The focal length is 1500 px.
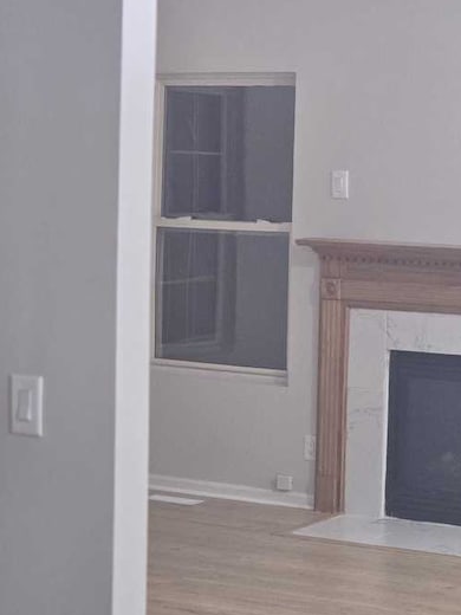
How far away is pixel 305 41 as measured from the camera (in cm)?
743

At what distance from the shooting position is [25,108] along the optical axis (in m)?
2.90

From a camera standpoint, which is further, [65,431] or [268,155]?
[268,155]

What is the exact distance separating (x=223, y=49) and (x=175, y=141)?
24.9 inches

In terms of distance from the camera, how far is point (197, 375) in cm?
786

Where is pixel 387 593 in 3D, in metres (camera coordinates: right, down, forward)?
(0.62, 1.13, 5.97)

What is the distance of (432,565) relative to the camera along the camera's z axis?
21.0 ft

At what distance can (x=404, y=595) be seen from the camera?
5942 mm

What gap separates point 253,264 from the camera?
7.84m

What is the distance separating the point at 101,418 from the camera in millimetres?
2867

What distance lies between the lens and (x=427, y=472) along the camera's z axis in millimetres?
7247

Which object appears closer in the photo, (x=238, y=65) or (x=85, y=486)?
(x=85, y=486)

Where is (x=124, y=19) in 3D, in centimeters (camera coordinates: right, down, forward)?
(-20, -54, 279)

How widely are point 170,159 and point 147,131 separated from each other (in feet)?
17.1

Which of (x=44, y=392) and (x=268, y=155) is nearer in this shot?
(x=44, y=392)

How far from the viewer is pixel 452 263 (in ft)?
23.0

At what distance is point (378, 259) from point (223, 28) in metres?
1.49

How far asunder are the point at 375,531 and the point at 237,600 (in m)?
1.35

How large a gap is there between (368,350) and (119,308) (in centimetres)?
457

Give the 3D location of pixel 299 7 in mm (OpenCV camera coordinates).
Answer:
(345, -1495, 7433)

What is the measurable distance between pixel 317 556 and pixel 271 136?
2.29 m
